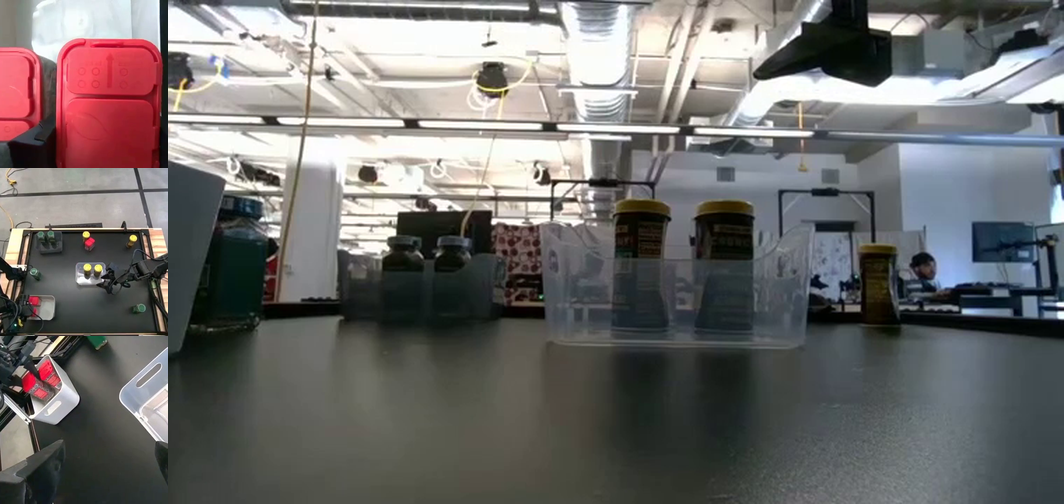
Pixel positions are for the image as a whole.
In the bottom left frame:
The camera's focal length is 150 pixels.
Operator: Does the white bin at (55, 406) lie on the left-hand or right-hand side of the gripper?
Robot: left
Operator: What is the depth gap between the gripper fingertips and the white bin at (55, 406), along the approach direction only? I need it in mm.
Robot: 293
